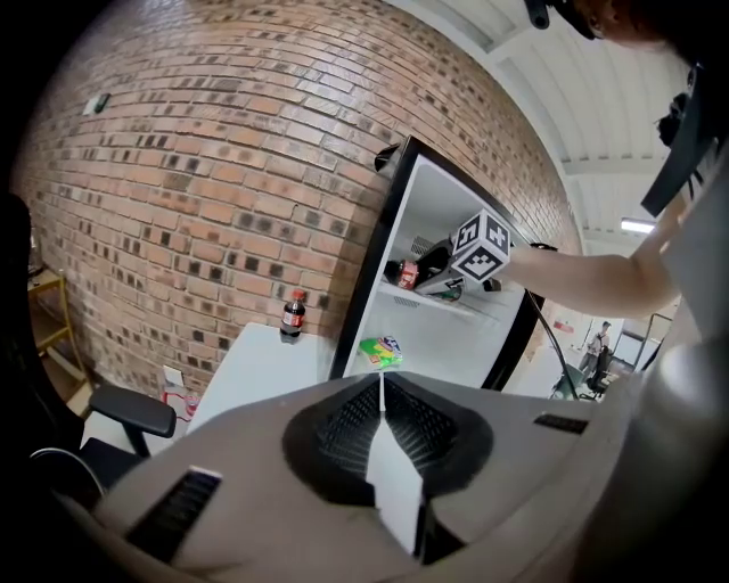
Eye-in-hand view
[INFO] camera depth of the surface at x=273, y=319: 50.8cm
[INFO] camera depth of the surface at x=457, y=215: 32.5cm
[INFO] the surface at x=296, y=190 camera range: 43.9cm
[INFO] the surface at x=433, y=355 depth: 55.2cm
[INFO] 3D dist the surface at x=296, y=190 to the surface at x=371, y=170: 24.6cm
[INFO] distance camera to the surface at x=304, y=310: 46.7cm
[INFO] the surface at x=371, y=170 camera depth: 49.8cm
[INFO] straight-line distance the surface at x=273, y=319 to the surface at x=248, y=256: 21.4cm
